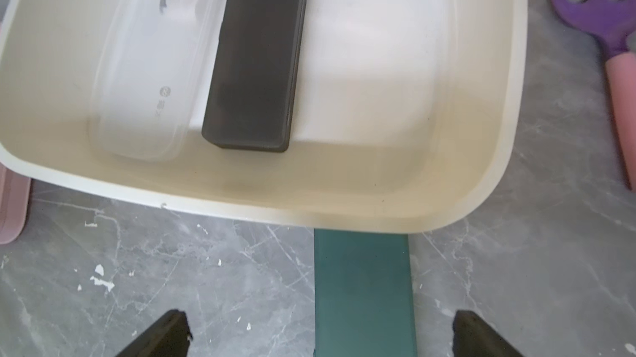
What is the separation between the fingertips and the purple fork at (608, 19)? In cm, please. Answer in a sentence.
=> The separation between the fingertips and the purple fork at (608, 19) measures 33.2 cm.
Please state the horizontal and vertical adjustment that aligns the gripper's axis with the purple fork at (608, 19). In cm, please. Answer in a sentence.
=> The alignment correction needed for the purple fork at (608, 19) in gripper coordinates is 24.8 cm right and 8.3 cm up.
